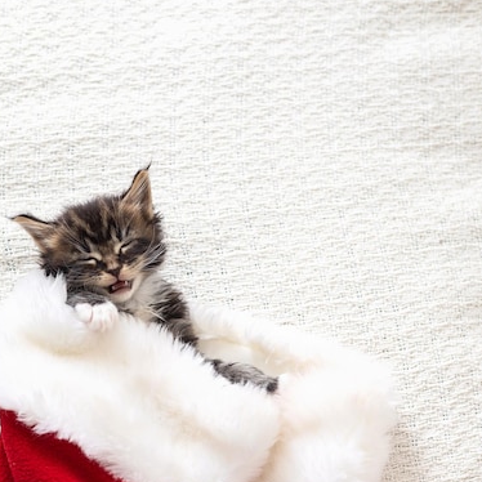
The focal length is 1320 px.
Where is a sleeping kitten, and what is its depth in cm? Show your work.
Location: (121, 268)
Endpoints: (21, 214), (273, 389)
Apparent size = √((273 − 21)² + (389 − 214)²) = 307 px
True size ≈ 19.0 cm
Depth = focal length × true size ÷ apparent size = 1320 × 19.0 ÷ 307 = 81.7 cm
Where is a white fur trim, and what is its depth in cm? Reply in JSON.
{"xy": [193, 402], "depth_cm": 77.6}
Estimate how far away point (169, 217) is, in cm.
90.8
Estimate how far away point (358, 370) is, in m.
0.817
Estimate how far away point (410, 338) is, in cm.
88.0
